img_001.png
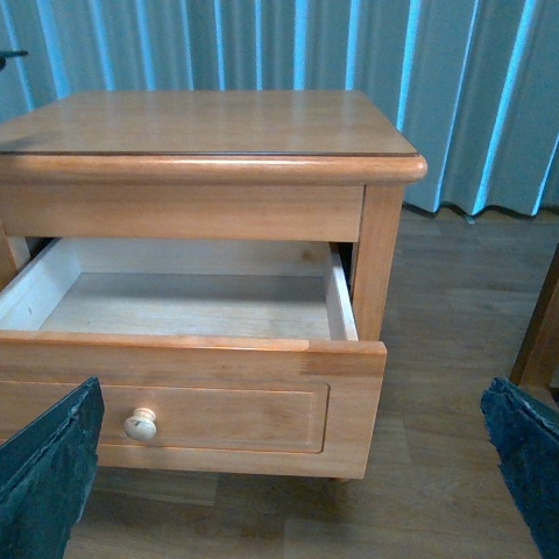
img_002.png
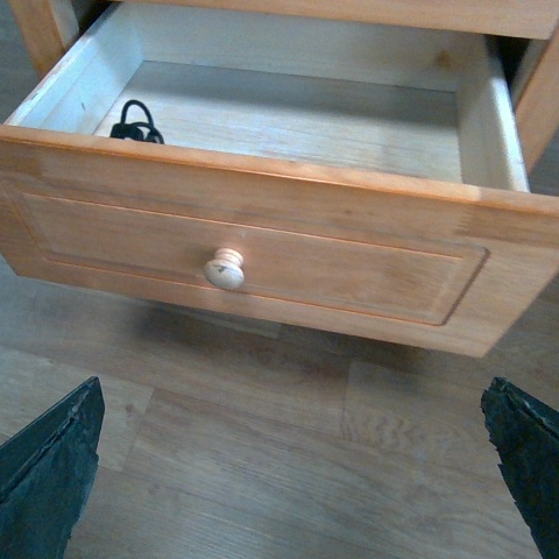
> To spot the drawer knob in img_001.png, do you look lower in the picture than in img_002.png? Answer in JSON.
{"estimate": "yes"}
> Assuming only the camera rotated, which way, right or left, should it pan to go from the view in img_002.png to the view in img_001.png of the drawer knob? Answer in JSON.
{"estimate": "right"}
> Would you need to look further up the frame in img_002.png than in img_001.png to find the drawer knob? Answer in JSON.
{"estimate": "yes"}
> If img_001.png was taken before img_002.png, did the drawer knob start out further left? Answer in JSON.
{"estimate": "yes"}
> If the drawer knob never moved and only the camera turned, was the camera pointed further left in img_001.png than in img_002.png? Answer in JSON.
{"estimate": "no"}
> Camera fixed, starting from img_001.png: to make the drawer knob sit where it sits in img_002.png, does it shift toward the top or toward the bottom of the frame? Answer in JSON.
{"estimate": "toward the top"}
